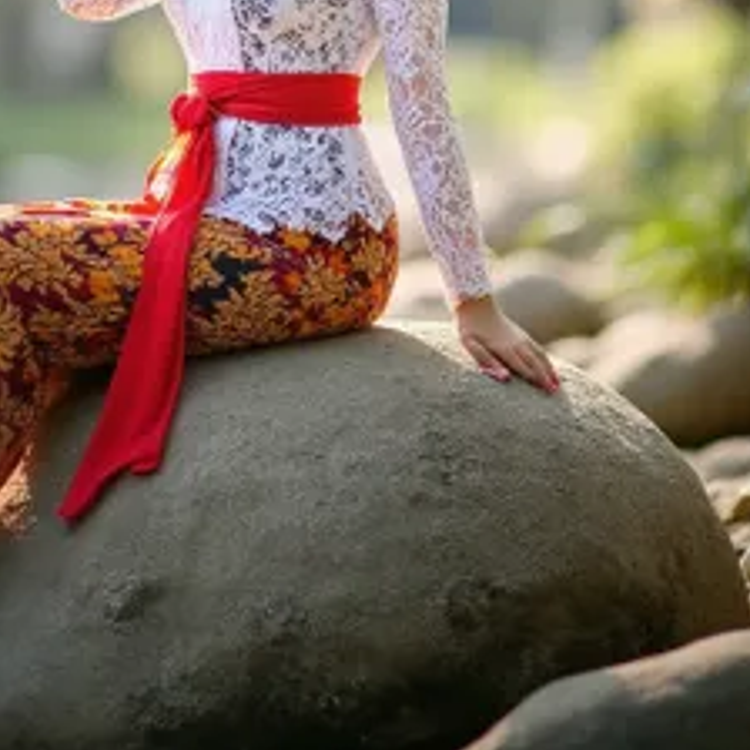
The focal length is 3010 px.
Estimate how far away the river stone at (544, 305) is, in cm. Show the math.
Edge pixels: (509, 257), (581, 337)
True span ≈ 32.8 cm
Span in pixels = √((581 - 509)² + (337 - 257)²) = 108 px
Depth = focal length × true span / span in pixels = 3010 × 32.8 / 108 = 914.1 cm
